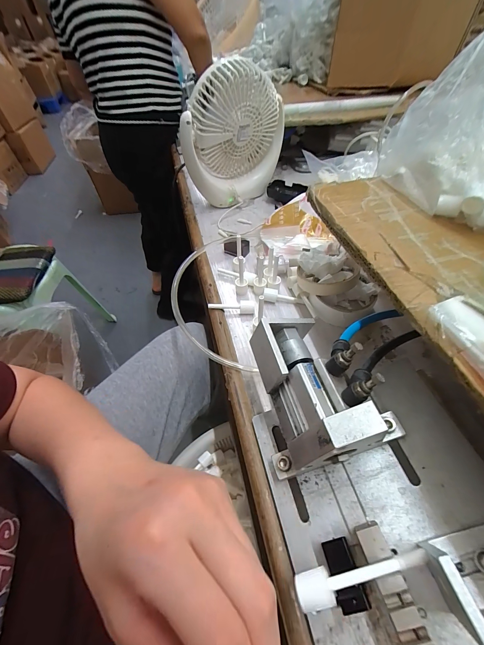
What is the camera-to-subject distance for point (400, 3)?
54.4cm

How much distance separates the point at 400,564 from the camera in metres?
0.162

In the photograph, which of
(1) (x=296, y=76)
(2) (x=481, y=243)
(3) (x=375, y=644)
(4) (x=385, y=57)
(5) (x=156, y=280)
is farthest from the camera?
(5) (x=156, y=280)

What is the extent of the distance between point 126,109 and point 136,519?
2.869 ft

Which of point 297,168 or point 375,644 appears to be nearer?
point 375,644

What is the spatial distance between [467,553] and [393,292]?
178 mm

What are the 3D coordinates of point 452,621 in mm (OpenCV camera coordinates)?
(130, 185, 165)

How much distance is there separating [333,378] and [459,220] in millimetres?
204

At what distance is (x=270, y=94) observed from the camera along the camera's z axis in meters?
0.452

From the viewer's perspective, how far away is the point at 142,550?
0.345 ft

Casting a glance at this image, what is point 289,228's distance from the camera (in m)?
0.449

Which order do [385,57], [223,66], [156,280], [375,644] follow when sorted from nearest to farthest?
1. [375,644]
2. [223,66]
3. [385,57]
4. [156,280]

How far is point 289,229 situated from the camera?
45.0 cm

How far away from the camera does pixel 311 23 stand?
2.080 ft

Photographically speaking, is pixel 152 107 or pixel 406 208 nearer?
pixel 406 208

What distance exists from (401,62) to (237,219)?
63.9 cm

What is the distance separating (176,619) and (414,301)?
0.718 feet

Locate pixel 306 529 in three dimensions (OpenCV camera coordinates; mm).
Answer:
(51, 164, 212)

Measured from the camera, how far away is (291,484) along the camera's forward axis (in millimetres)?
231

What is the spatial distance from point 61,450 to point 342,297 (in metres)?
0.356

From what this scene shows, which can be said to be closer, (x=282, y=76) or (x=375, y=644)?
(x=375, y=644)

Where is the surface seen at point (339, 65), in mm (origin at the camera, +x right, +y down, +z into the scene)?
(230, -608, 630)

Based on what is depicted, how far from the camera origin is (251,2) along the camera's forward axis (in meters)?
0.813
